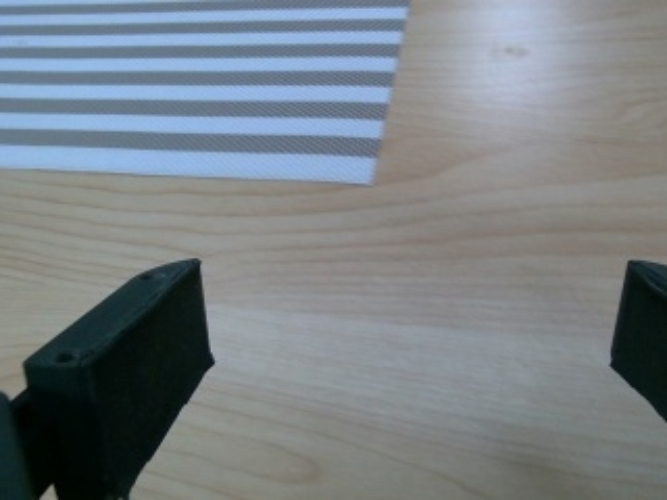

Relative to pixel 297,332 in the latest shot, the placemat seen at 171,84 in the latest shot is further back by 8.8 cm.
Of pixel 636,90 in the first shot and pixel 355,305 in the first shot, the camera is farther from pixel 636,90 in the first shot.
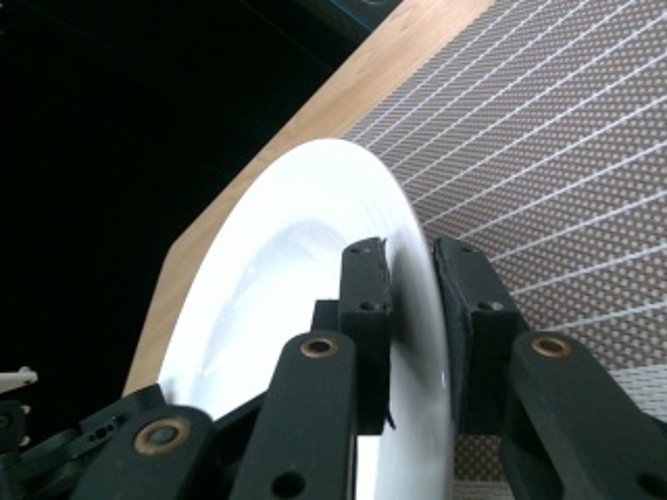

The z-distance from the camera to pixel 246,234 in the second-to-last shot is 18.2 cm.
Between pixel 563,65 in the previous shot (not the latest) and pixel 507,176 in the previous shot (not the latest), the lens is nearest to pixel 507,176 in the previous shot (not the latest).
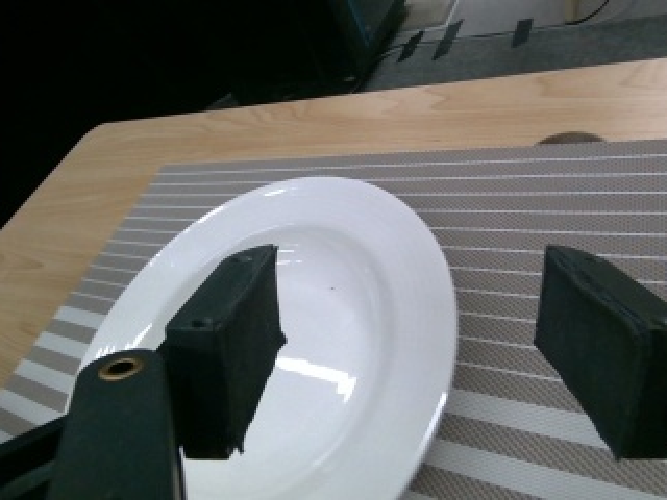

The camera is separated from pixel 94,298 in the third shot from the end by 17.9 cm.
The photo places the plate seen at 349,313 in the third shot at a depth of 23.7 cm.
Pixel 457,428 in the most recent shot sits 18.9 cm from the camera.
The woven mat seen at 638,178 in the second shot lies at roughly 10.3 cm from the camera.
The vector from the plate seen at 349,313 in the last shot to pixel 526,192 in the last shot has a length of 11.6 cm.
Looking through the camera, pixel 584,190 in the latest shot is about 22.4 cm away.
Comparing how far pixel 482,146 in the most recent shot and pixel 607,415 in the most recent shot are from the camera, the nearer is pixel 607,415 in the most recent shot.
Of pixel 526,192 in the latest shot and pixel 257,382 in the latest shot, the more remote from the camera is pixel 526,192 in the latest shot.
